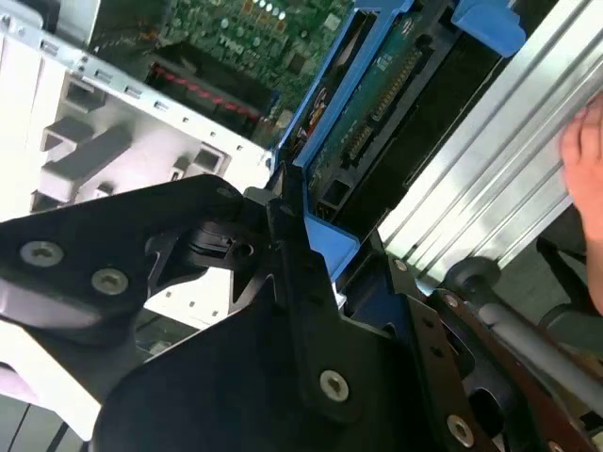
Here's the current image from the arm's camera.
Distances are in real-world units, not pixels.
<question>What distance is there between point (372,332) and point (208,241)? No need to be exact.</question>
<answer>I'd say 51 mm.</answer>
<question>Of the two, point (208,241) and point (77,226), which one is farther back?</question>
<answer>Point (208,241) is further away.</answer>
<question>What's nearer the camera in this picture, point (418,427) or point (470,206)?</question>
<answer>It looks like point (418,427) is nearer.</answer>
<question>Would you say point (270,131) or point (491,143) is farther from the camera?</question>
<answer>Probably point (491,143).</answer>
